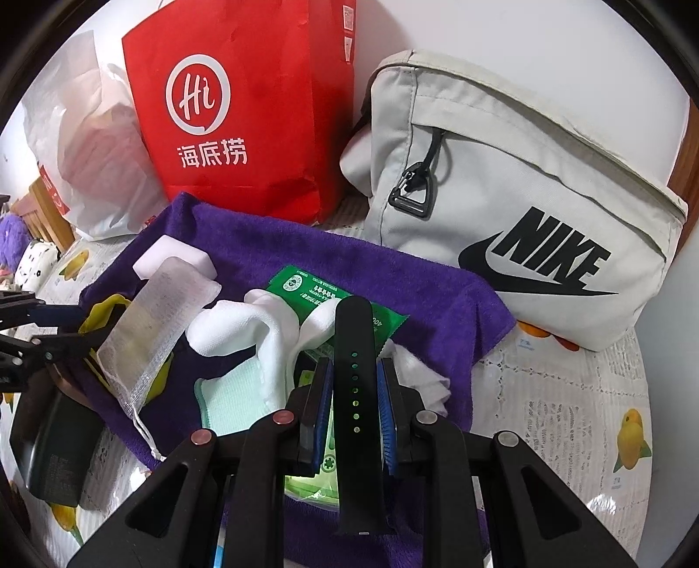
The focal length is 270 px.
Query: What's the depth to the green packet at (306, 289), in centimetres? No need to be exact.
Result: 20
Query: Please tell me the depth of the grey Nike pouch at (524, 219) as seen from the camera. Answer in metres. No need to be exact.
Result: 0.15
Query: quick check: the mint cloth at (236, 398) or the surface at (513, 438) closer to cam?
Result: surface at (513, 438)
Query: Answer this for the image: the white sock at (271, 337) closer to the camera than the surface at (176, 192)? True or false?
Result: True
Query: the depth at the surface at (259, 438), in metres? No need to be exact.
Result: 0.07
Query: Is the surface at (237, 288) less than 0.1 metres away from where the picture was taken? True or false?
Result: False
